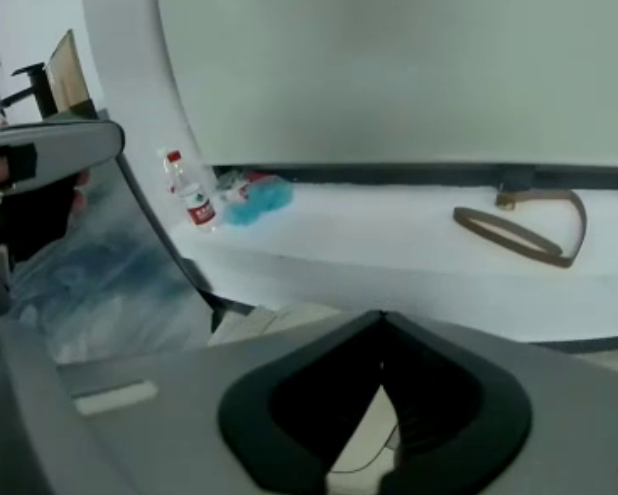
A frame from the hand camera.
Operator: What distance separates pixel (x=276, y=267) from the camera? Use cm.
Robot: 62.8 centimeters
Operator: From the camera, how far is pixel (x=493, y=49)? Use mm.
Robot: 278 millimeters
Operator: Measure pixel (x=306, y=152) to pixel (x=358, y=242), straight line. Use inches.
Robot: 10.4 inches
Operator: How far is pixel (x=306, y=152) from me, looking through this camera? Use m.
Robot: 0.617 meters
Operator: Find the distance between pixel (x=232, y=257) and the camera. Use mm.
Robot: 691 millimeters
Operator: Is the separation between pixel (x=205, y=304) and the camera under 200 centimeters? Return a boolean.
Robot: True
